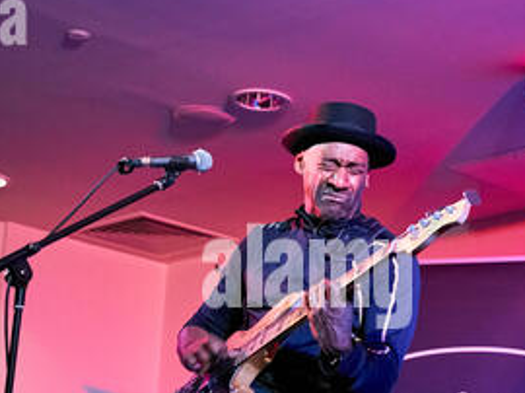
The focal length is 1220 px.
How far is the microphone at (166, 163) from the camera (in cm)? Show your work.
Edge pixels: (117, 162), (213, 160)
True size parallel to the image plane ≈ 25.9 cm
Size in pixels = √((213 - 117)² + (162 - 160)²) = 96 px
Distance = focal length · true size / size in pixels = 1220 · 25.9 / 96 = 329.1 cm
